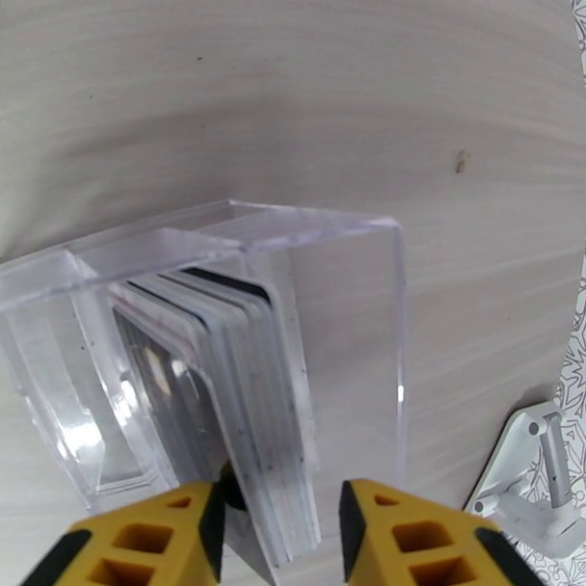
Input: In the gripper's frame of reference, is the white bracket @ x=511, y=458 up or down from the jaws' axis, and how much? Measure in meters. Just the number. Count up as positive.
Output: -0.127
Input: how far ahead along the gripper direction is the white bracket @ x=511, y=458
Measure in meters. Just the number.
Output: 0.103
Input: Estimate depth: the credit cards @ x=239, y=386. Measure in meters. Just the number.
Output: 0.071
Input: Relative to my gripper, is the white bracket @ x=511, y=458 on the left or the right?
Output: right
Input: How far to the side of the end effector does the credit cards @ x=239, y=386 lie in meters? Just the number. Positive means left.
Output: +0.011
